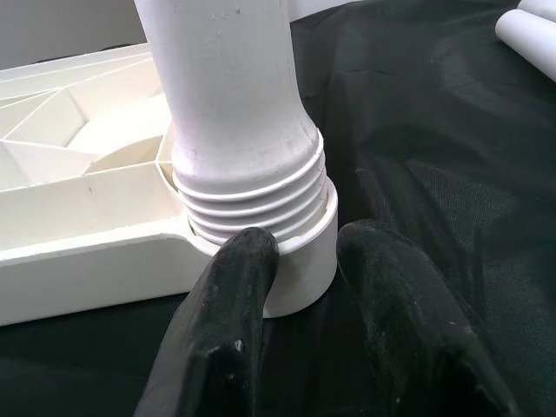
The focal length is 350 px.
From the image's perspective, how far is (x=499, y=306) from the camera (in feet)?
0.381

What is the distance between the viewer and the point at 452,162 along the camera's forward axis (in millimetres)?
182

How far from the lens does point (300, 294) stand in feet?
0.390

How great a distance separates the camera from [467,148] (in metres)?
0.188

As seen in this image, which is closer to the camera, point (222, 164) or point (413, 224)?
point (222, 164)

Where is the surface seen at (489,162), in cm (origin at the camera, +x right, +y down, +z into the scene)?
(10.5, -2.1, 17.6)

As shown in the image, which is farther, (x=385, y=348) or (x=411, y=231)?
(x=411, y=231)

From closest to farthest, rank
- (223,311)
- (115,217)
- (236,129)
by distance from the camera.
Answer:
(223,311), (236,129), (115,217)

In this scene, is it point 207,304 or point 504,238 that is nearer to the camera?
point 207,304

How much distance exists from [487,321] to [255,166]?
0.090m

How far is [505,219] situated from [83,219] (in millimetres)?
169

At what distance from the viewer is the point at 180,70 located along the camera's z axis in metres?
0.085

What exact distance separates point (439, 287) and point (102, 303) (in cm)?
12.8

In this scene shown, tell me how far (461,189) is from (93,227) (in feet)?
0.526

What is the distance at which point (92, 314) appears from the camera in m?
0.141

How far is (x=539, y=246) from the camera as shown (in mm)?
132

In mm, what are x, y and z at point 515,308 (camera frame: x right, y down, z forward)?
(76, 34, 114)

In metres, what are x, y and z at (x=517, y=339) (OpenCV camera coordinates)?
(0.072, 0.041, 0.106)

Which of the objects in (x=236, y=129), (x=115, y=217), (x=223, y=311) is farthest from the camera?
(x=115, y=217)

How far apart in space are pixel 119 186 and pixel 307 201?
7.1 cm

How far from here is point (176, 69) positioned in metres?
0.085

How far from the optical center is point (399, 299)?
64 mm

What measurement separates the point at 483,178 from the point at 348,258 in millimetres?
115
